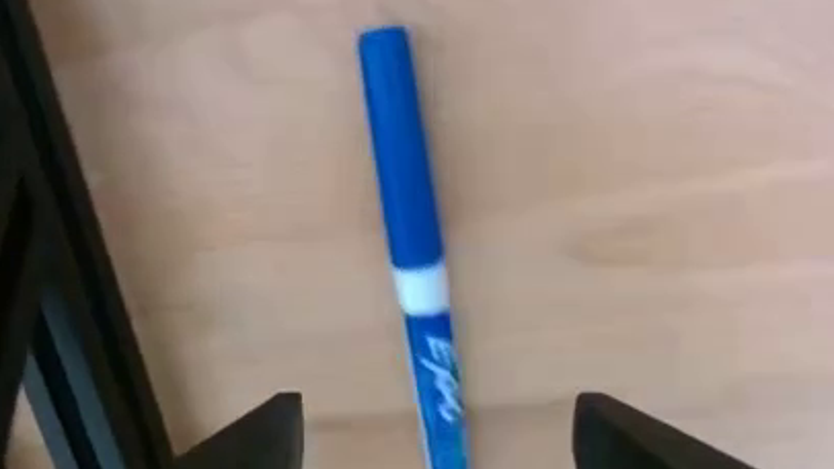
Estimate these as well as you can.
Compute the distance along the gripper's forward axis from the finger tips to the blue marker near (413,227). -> ~1.3 in
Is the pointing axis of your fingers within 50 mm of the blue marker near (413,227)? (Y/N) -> Y
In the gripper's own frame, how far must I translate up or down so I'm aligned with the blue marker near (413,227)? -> up: 0.9 in
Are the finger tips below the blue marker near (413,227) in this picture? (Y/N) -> Y
